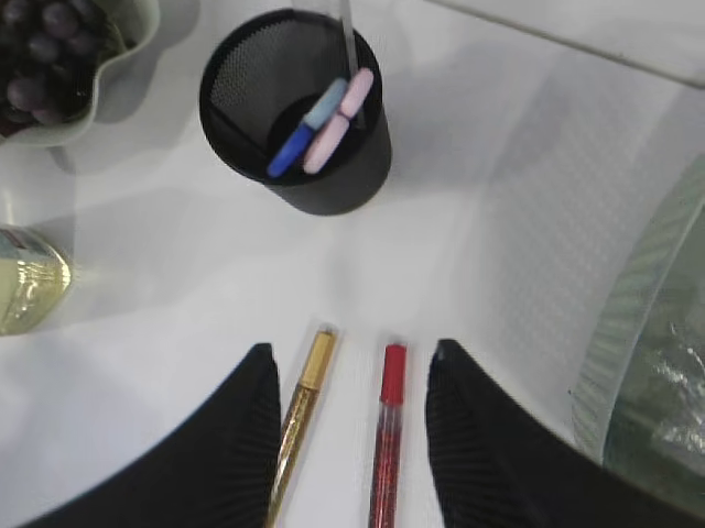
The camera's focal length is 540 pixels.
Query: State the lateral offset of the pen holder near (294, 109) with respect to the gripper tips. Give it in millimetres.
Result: left: 29 millimetres
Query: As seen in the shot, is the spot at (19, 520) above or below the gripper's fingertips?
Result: below
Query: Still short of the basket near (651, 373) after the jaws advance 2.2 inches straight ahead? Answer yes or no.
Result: yes
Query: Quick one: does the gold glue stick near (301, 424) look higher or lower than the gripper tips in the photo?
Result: lower
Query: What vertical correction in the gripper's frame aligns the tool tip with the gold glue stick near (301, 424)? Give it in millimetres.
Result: down: 151 millimetres
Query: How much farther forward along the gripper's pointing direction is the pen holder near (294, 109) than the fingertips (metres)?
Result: 0.232 metres
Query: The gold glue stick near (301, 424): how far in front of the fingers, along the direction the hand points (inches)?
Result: 5.6 inches
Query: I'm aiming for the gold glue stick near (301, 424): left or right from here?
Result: left
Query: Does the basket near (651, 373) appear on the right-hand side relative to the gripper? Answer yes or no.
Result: yes
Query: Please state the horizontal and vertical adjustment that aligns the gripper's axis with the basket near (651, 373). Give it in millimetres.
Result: right: 159 millimetres / down: 105 millimetres
